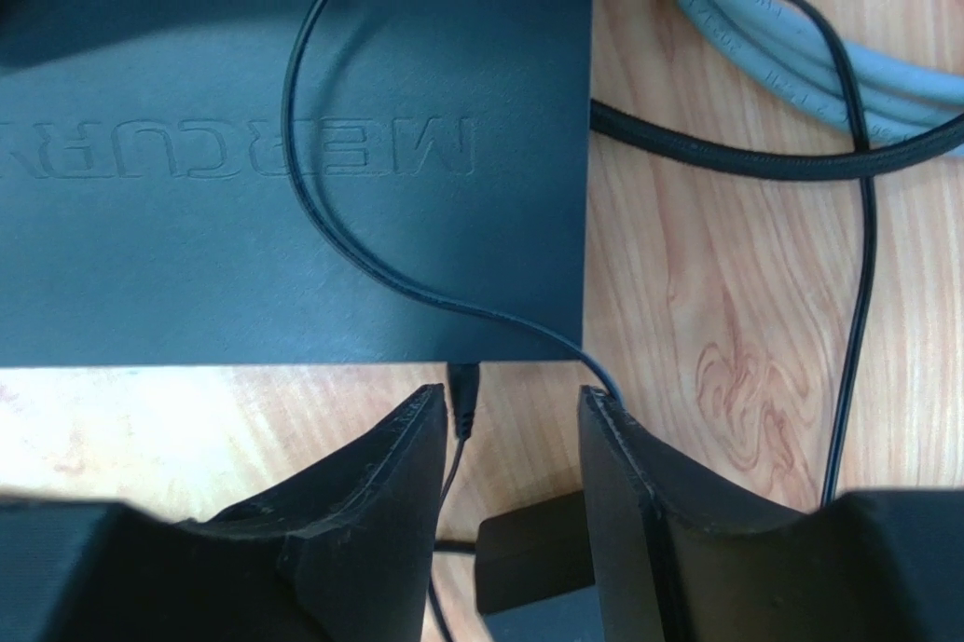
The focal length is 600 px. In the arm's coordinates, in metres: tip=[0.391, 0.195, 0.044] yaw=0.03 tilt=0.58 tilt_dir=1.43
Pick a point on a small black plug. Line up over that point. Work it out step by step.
Small black plug: pixel (463, 386)
Where the gripper would land: (503, 363)
Offset right in the picture ≈ -0.012 m
Offset up in the picture ≈ -0.002 m
Picture right, in the arm's axes = (cos(yaw), sin(yaw)) = (cos(0.03), sin(0.03)) = (1.000, 0.030)
Picture up, in the arm's axes = (-sin(yaw), cos(yaw)) = (-0.030, 1.000)
Move = offset right × picture right + offset up × picture up = -0.012 × (1.000, 0.030) + (-0.002) × (-0.030, 1.000) = (-0.012, -0.002) m
Goal = tip + move = (0.391, 0.195) + (-0.012, -0.002) = (0.379, 0.193) m
Length of the move = √((-0.012)² + (-0.002)²) = 0.012 m
Lined up before moving (within 0.02 m)? 0.012 < 0.02, so yes
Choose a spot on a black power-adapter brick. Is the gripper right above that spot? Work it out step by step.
Black power-adapter brick: pixel (535, 559)
Where the gripper would land: (503, 363)
Offset right in the picture ≈ 0.006 m
Offset up in the picture ≈ -0.045 m
Picture right, in the arm's axes = (cos(yaw), sin(yaw)) = (cos(0.03), sin(0.03)) = (1.000, 0.030)
Picture up, in the arm's axes = (-sin(yaw), cos(yaw)) = (-0.030, 1.000)
Move = offset right × picture right + offset up × picture up = 0.006 × (1.000, 0.030) + (-0.045) × (-0.030, 1.000) = (0.007, -0.045) m
Goal = tip + move = (0.391, 0.195) + (0.007, -0.045) = (0.398, 0.150) m
Length of the move = √(0.007² + (-0.045)²) = 0.046 m
Lined up (within 0.02 m)? 0.046 ≥ 0.02, so no
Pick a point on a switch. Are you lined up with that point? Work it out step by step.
Switch: pixel (205, 252)
Where the gripper would land: (503, 363)
Offset right in the picture ≈ -0.068 m
Offset up in the picture ≈ 0.040 m
Picture right, in the arm's axes = (cos(yaw), sin(yaw)) = (cos(0.03), sin(0.03)) = (1.000, 0.030)
Picture up, in the arm's axes = (-sin(yaw), cos(yaw)) = (-0.030, 1.000)
Move = offset right × picture right + offset up × picture up = -0.068 × (1.000, 0.030) + 0.040 × (-0.030, 1.000) = (-0.069, 0.038) m
Goal = tip + move = (0.391, 0.195) + (-0.069, 0.038) = (0.322, 0.233) m
Length of the move = √((-0.069)² + 0.038²) = 0.079 m
Lined up (within 0.02 m)? 0.079 ≥ 0.02, so no
